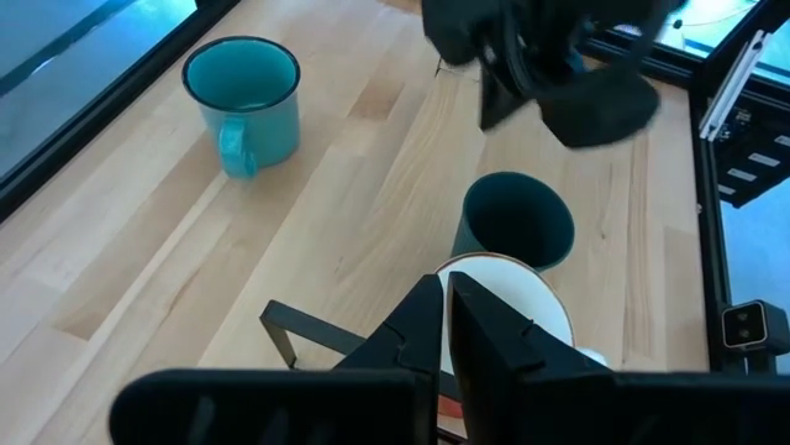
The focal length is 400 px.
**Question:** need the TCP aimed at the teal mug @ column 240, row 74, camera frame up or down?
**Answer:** up

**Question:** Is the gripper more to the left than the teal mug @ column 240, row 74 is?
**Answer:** no

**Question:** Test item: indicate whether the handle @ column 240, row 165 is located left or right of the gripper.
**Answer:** left

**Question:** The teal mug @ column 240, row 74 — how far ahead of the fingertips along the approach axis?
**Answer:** 38.8 cm

